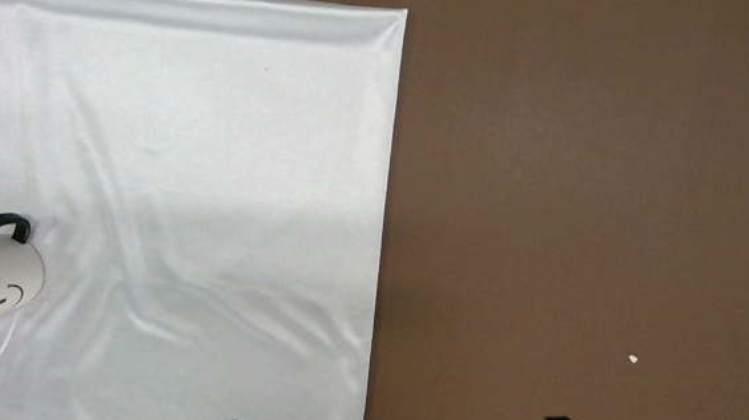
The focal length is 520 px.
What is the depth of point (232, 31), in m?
0.561
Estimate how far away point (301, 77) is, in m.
0.564
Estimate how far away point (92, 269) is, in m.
0.600
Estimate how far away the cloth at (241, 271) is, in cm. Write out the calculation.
Physical size ~ 39.9 cm
Edge pixels: (39, 250), (375, 286)
Apparent size = sqrt((375 - 39)**2 + (286 - 250)**2) = 338 px
Distance from the camera = focal length * physical size / apparent size = 520 * 39.9 / 338 = 61.4 cm
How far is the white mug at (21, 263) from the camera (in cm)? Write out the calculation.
Physical size ~ 10.0 cm
Edge pixels: (21, 217), (21, 305)
Apparent size = 305 - 217 = 88 px
Distance from the camera = focal length * physical size / apparent size = 520 * 10.0 / 88 = 59.1 cm
